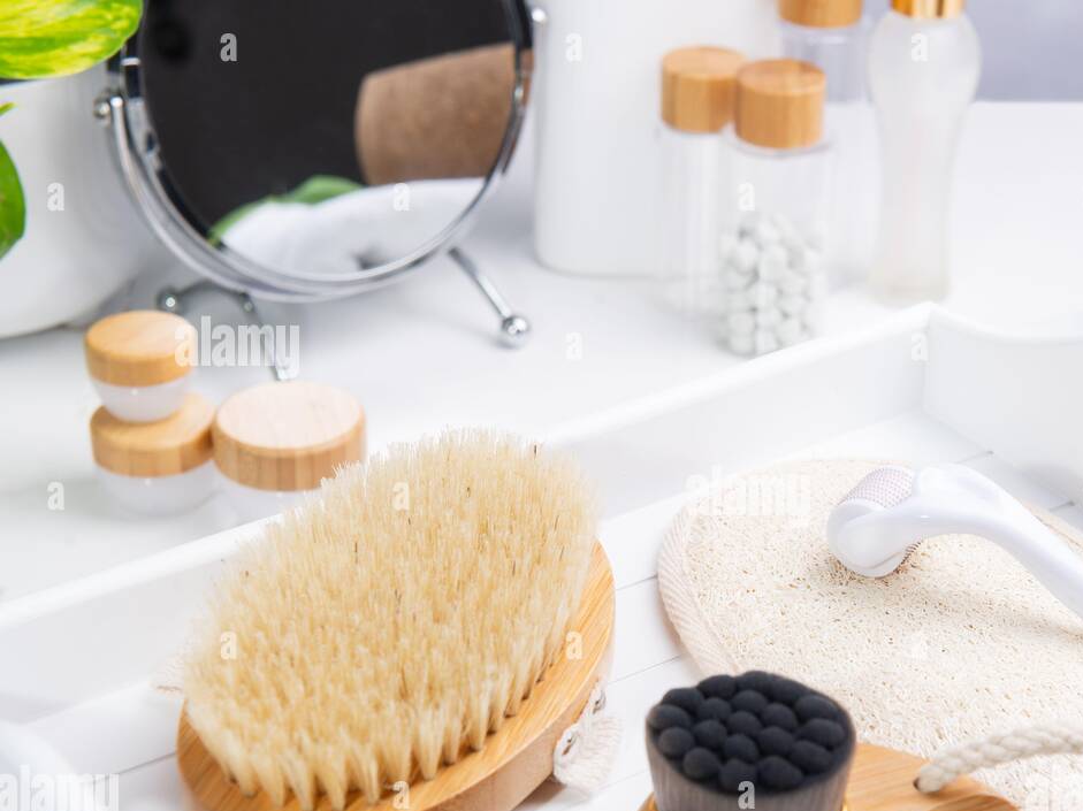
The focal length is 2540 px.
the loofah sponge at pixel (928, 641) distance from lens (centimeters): 59.3
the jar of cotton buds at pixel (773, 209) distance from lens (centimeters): 83.9
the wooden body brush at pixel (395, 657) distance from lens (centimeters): 53.3
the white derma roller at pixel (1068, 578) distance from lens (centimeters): 59.0
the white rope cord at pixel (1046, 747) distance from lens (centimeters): 51.9
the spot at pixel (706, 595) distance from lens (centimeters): 60.8
